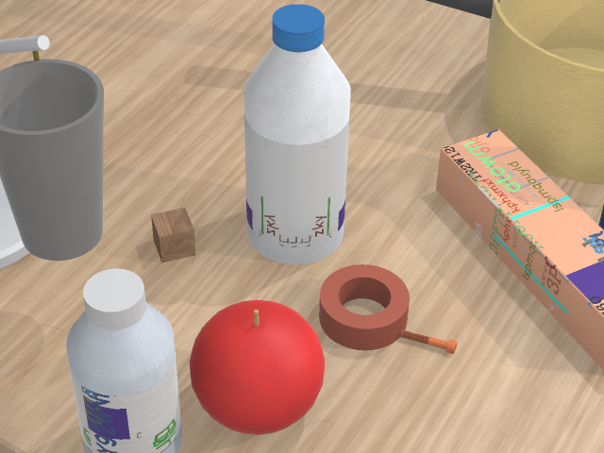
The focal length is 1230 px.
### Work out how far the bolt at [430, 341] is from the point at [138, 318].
0.205 m.

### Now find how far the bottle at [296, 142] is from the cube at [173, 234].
0.110 m.

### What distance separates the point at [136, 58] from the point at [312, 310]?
0.300 m.

